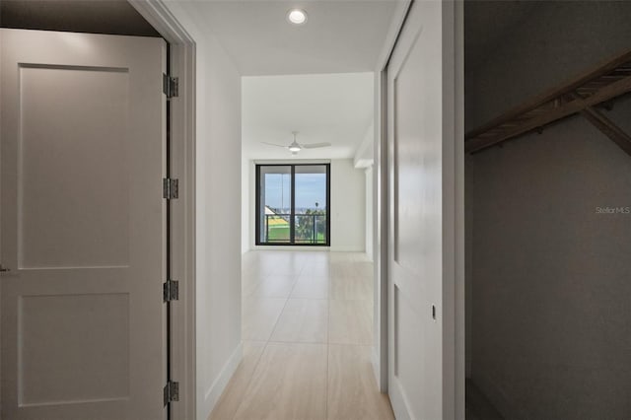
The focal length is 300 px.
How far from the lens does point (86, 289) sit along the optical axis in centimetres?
162

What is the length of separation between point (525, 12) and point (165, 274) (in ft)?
8.23

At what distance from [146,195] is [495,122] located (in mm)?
1909

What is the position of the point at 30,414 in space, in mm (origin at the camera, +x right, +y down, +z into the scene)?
(-1524, 1092, 1603)

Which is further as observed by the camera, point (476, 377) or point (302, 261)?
point (302, 261)

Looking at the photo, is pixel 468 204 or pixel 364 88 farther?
pixel 364 88

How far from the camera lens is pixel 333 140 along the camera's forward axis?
6695 millimetres

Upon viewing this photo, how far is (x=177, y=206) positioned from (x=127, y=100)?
2.09 feet

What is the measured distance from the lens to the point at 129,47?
163 centimetres

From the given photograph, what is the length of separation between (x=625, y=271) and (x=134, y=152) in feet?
7.54

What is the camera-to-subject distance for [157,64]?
1.63 m

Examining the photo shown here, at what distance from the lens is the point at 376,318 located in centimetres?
236

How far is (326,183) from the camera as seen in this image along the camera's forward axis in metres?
9.68

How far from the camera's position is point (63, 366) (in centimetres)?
161

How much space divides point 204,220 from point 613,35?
7.02 feet

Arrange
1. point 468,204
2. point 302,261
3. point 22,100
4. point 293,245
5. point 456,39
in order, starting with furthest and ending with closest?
point 293,245 → point 302,261 → point 468,204 → point 22,100 → point 456,39

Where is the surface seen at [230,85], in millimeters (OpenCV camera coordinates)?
(-652, -954, 2295)

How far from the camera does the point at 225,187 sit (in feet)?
7.30

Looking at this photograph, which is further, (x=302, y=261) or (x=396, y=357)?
(x=302, y=261)

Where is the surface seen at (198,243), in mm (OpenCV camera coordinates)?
(-673, 190, 1729)

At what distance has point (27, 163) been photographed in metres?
1.61

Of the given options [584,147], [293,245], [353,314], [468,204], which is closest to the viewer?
[584,147]

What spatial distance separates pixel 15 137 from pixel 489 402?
3.31 m
